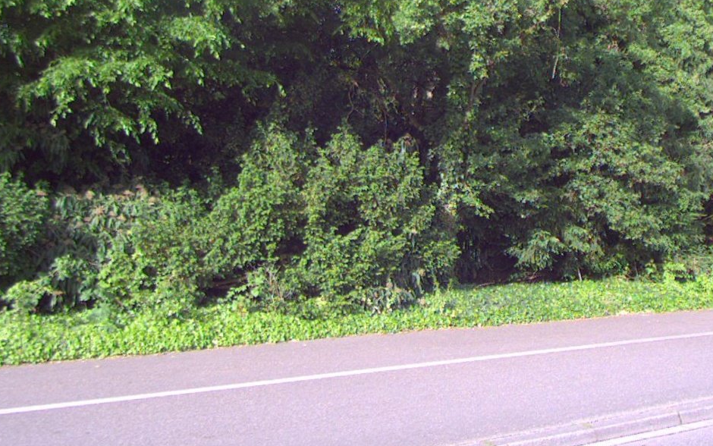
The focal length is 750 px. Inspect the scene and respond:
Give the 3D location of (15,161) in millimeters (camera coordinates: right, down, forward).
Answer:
(-4399, -768, 9634)

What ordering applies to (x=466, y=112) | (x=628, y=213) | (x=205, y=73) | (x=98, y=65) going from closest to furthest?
(x=98, y=65) < (x=205, y=73) < (x=466, y=112) < (x=628, y=213)

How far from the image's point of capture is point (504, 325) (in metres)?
10.6

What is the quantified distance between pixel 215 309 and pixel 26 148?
3237mm

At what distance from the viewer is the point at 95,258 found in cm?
939

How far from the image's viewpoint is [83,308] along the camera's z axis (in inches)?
391

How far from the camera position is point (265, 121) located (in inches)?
408

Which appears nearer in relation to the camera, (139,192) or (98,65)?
(98,65)

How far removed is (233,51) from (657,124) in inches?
326

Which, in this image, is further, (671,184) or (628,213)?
(671,184)

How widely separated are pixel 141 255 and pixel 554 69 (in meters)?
8.03

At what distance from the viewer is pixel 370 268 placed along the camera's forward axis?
34.4 ft

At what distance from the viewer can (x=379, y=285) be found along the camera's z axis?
10.8 meters

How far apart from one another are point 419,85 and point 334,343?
23.9 feet

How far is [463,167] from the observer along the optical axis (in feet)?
42.8

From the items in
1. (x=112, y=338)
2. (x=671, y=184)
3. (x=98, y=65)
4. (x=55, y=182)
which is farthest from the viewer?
(x=671, y=184)

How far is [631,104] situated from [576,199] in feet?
6.47

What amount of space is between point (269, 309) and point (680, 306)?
734cm

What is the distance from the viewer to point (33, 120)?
9.98 metres

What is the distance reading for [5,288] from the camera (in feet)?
30.8

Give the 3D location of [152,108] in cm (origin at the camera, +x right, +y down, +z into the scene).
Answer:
(-313, -170, 1146)

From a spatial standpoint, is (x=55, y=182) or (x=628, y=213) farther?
(x=628, y=213)

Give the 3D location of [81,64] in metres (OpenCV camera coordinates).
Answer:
(-3.30, -1.84, 8.96)
